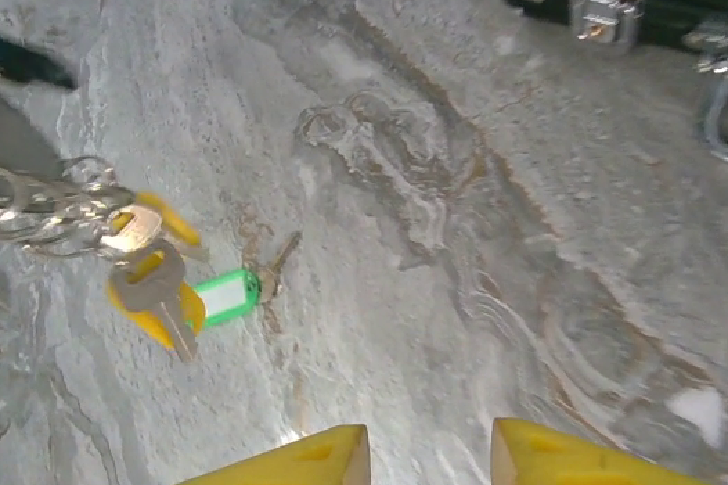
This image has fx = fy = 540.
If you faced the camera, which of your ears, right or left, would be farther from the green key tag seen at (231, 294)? left
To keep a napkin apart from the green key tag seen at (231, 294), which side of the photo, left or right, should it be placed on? right
